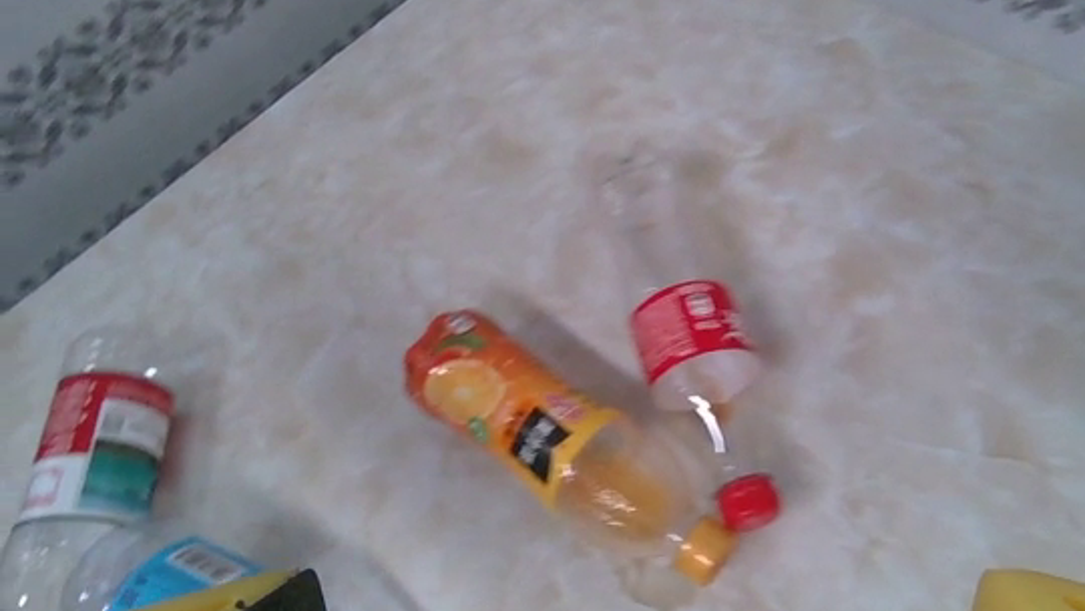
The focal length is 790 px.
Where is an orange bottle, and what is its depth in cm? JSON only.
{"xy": [595, 469], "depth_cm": 38.6}
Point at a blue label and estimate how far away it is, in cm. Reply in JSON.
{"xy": [189, 565], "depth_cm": 38.5}
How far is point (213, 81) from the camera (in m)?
0.679
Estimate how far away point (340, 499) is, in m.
0.463
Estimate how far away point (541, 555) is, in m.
0.425
